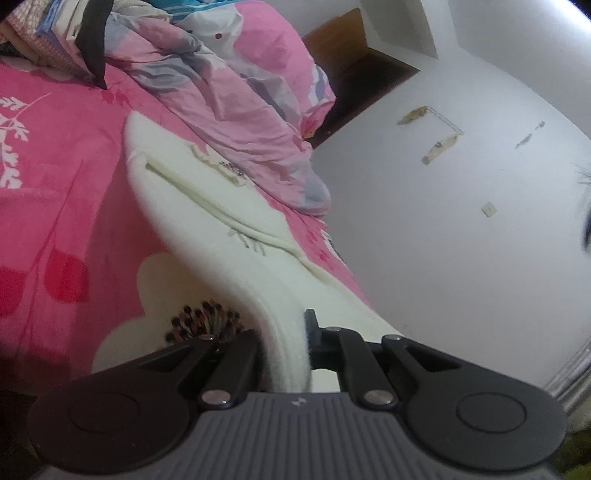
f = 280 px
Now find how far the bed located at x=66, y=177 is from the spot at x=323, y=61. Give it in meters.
roughly 2.87m
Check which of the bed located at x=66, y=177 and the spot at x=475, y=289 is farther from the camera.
the spot at x=475, y=289
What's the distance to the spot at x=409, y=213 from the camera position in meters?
roughly 1.80m
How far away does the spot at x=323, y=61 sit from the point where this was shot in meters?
roughly 2.32m
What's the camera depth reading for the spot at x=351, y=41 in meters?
roughly 2.21m
